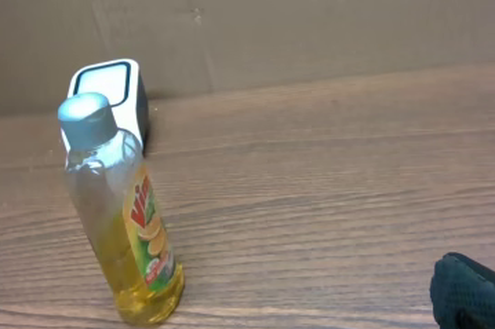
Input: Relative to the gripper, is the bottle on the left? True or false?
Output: true
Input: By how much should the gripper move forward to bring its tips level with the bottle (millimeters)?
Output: Roughly 150 millimetres ahead of the tips.
